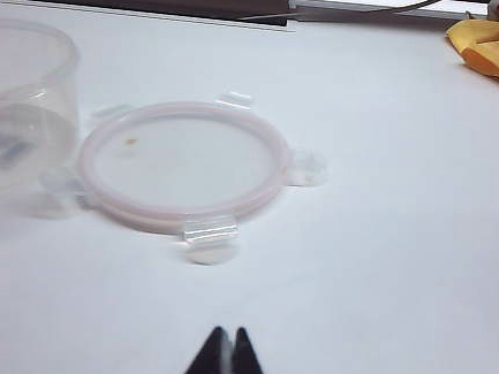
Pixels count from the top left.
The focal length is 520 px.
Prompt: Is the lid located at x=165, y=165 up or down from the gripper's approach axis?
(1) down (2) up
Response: 1

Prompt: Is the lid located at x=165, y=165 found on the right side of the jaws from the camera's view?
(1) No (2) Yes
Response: 1

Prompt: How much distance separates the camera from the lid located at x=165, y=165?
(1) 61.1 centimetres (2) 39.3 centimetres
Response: 2

